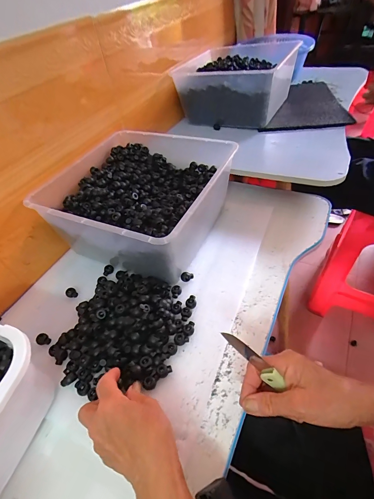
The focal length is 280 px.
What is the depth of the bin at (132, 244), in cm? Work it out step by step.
Endpoints: (24, 203), (224, 203)
True span ≈ 40.2 cm
Span in the image = 224 - 24 = 200 px
Depth = focal length × true span / span in the image = 280 × 40.2 / 200 = 56.3 cm
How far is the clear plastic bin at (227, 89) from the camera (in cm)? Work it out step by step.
Endpoints: (170, 75), (294, 66)
True span ≈ 38.7 cm
Span in the image = √((294 - 170)² + (75 - 66)²) = 124 px
Depth = focal length × true span / span in the image = 280 × 38.7 / 124 = 87.4 cm
